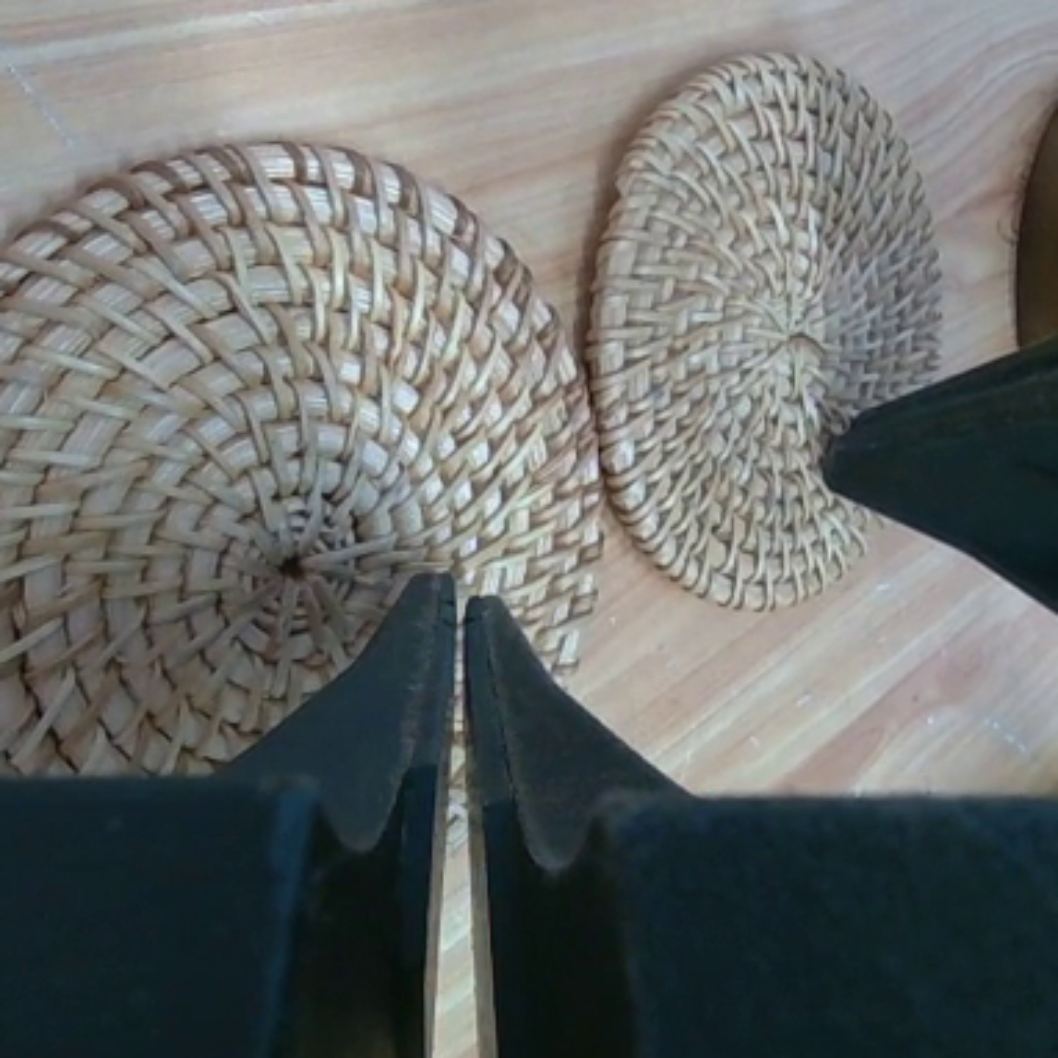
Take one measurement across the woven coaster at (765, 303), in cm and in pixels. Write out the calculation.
Real size ≈ 9.9 cm
Edges: (764, 56), (764, 607)
Size in the image = 607 - 56 = 551 px
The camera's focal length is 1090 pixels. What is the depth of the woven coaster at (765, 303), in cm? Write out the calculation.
Depth = focal length × real size / size in the image = 1090 × 9.9 / 551 = 19.6 cm
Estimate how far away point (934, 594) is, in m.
0.243
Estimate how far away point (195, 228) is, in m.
0.130
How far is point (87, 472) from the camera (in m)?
0.126
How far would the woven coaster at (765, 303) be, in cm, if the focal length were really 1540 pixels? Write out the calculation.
Depth = focal length × real size / size in the image = 1540 × 9.9 / 551 = 27.7 cm
